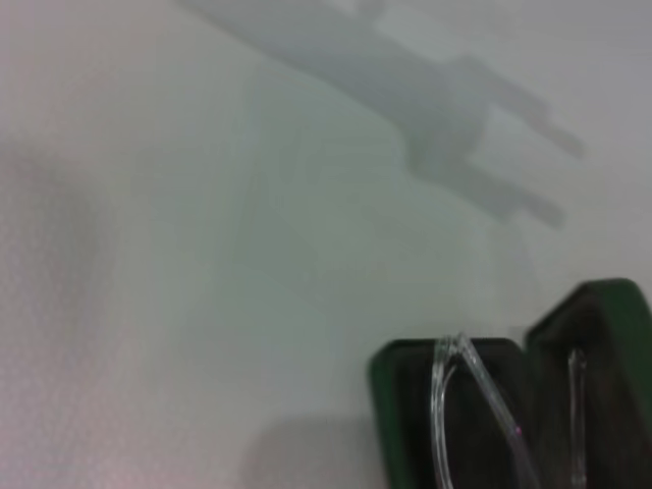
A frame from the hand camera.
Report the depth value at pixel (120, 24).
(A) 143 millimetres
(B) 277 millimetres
B
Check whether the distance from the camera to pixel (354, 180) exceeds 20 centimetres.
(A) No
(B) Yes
B
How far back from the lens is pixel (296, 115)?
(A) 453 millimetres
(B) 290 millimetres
B
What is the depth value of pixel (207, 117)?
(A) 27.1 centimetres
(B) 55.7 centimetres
A
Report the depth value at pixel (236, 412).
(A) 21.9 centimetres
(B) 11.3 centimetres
A
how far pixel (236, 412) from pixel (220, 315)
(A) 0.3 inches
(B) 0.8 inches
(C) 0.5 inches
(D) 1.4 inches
D
